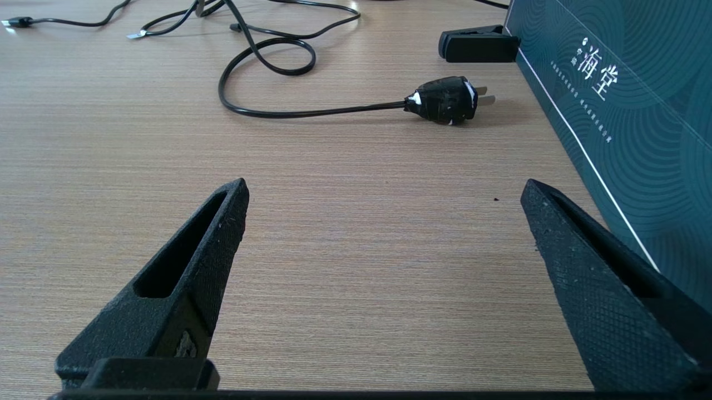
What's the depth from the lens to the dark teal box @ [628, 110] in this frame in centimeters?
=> 16.1 cm
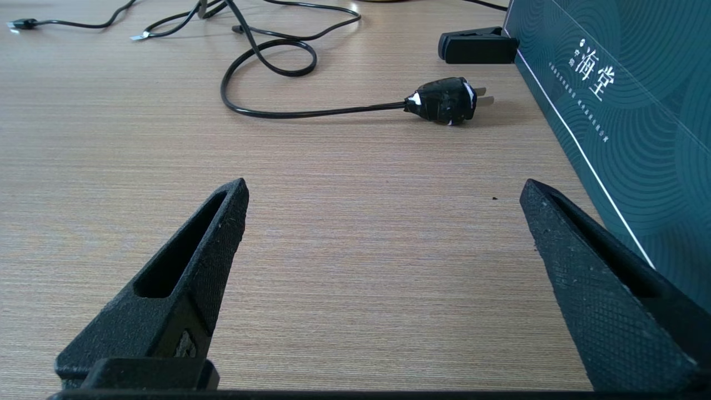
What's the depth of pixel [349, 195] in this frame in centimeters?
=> 19.8 cm
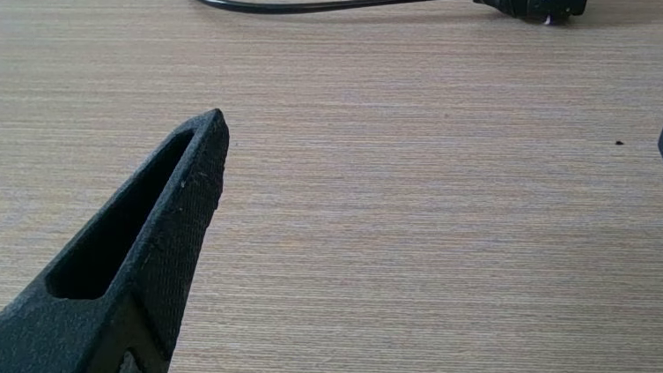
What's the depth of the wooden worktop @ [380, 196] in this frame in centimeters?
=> 17.8 cm
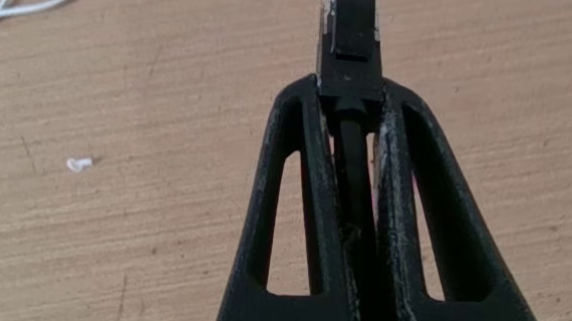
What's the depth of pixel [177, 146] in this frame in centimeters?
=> 29.3 cm
